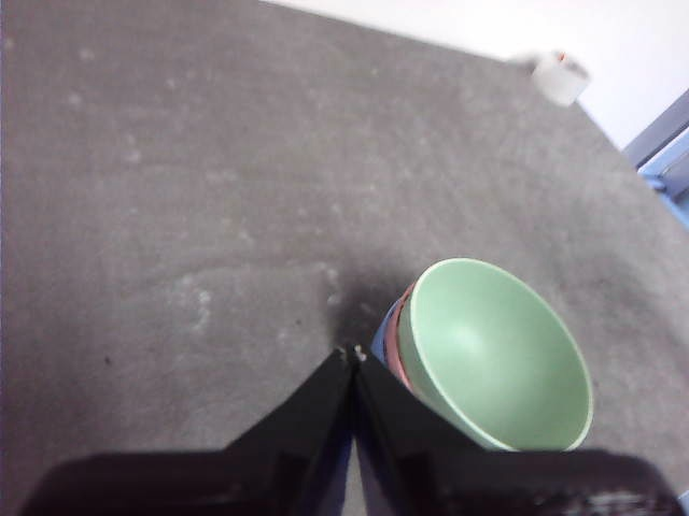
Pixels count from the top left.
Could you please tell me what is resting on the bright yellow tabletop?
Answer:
The surface is actually a dull grey-brown rather than bright yellow, and cups or bowls are lying on it.
the move, not forward, that aims the claw at the green bowl at pixel (494, 361)? Answer in a sentence.
Answer:
The horizontal and vertical correction to target the green bowl at pixel (494, 361) is 4.8 in right and 6.2 in down.
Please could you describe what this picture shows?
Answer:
A dark gripper is reaching towards a few nested cups or bowls lying on a worn surface, with a small whitish object near the far edge.
The green bowl at pixel (494, 361) — how far ahead of the fingertips along the approach axis? Answer in a sentence.
Answer:
Along the gripper's pointing direction, the green bowl at pixel (494, 361) lies ahead of the fingertips by 9.7 in.
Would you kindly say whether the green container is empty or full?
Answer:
It looks empty.
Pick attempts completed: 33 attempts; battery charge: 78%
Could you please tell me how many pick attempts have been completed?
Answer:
33 pick attempts have been completed.
